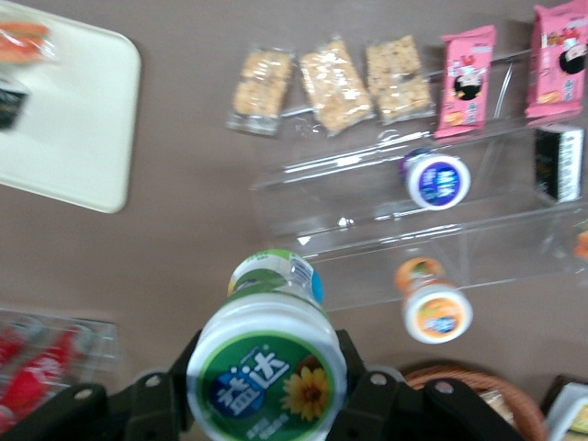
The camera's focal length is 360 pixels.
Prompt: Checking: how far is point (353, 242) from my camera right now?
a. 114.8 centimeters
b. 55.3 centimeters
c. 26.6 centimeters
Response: b

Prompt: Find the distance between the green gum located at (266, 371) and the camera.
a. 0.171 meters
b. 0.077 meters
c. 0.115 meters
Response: c

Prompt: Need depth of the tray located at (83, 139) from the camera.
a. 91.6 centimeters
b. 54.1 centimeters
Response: b

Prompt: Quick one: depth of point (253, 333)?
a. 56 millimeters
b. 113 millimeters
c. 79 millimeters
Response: b

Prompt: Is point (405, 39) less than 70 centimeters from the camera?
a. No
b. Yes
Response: b

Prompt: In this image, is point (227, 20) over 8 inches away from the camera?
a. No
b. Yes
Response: b

